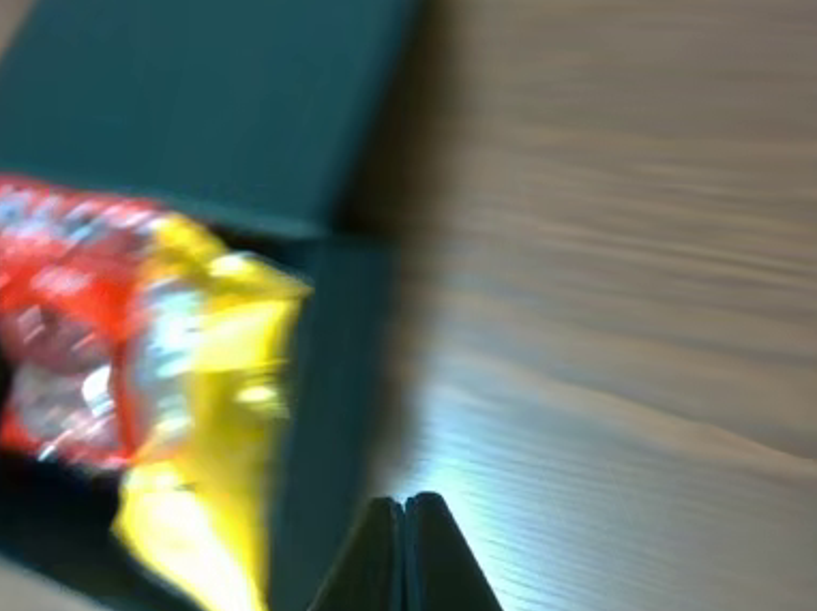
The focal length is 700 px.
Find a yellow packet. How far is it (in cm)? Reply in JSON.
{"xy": [217, 299], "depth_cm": 28.8}
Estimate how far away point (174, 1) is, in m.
0.323
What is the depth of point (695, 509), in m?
0.289
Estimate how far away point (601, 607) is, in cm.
30.6
